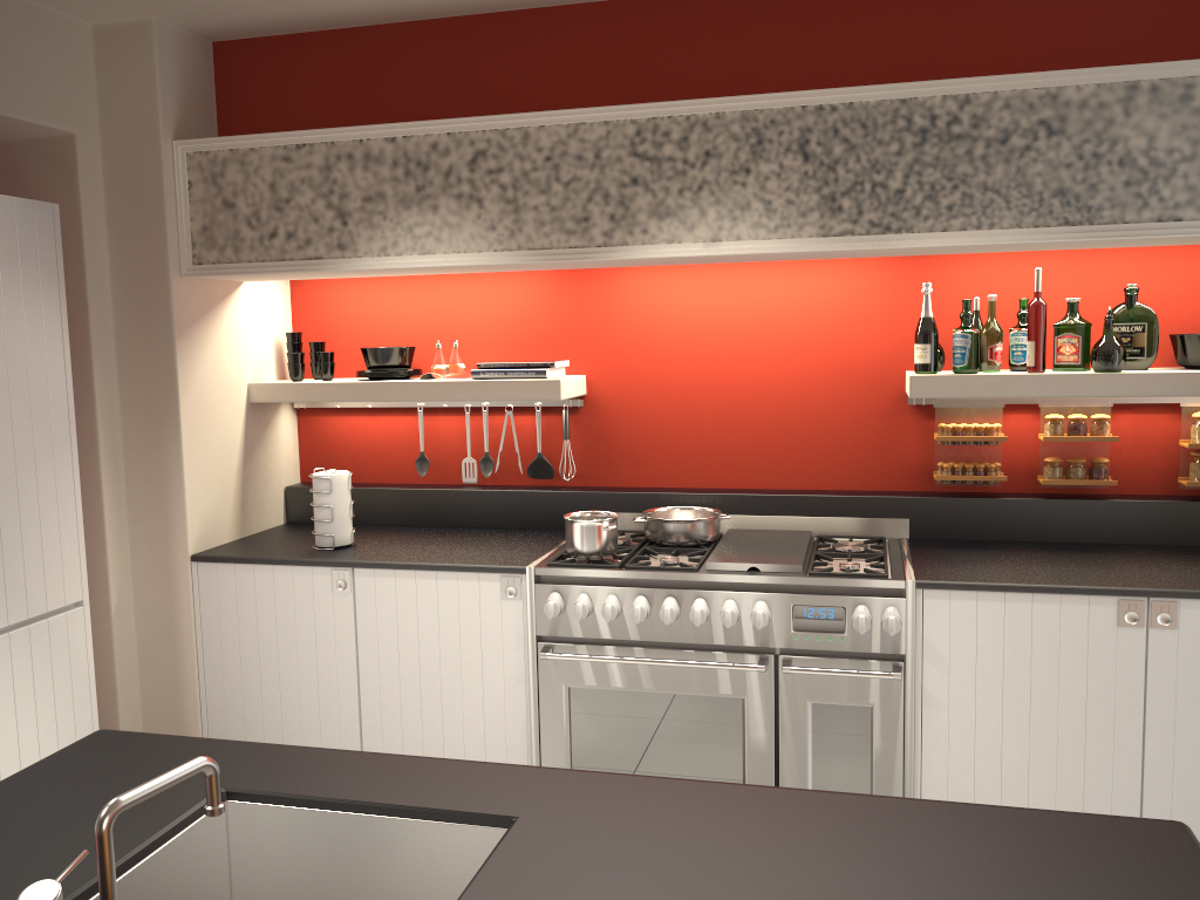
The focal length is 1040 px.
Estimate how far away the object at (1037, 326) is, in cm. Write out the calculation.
Edge pixels: (1038, 267), (1035, 372)
Real size ~ 37.6 cm
Size in pixels = sqrt((1038 - 1035)**2 + (372 - 267)**2) = 105 px
Distance from the camera = focal length * real size / size in pixels = 1040 * 37.6 / 105 = 372.4 cm
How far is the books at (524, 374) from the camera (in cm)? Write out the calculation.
Edge pixels: (470, 374), (565, 372)
Real size ~ 38.6 cm
Size in pixels = sqrt((565 - 470)**2 + (374 - 372)**2) = 95 px
Distance from the camera = focal length * real size / size in pixels = 1040 * 38.6 / 95 = 422.6 cm
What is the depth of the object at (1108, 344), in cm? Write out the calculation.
Edge pixels: (1108, 306), (1108, 372)
Real size ~ 22.6 cm
Size in pixels = 372 - 306 = 66 px
Distance from the camera = focal length * real size / size in pixels = 1040 * 22.6 / 66 = 356.1 cm
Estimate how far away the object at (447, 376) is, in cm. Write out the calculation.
Edge pixels: (419, 377), (470, 377)
Real size ~ 21.4 cm
Size in pixels = 470 - 419 = 51 px
Distance from the camera = focal length * real size / size in pixels = 1040 * 21.4 / 51 = 436.4 cm
